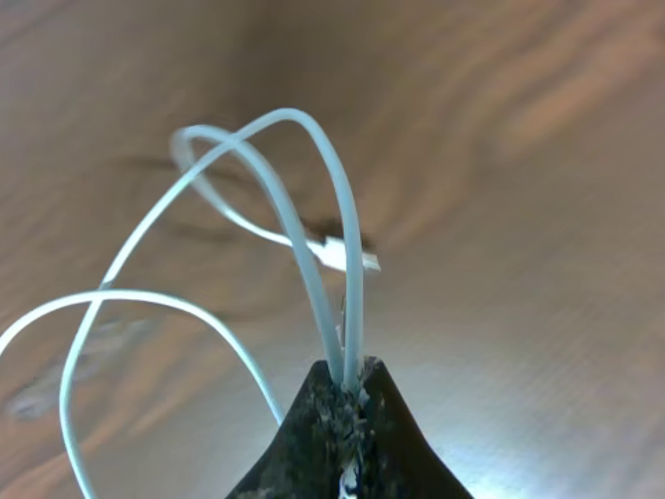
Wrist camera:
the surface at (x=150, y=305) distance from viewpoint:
224 millimetres
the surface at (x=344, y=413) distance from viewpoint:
72 millimetres
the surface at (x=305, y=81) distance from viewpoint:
221 millimetres
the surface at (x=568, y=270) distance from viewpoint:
217 millimetres
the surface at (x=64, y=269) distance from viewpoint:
225 millimetres
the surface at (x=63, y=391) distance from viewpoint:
225 millimetres
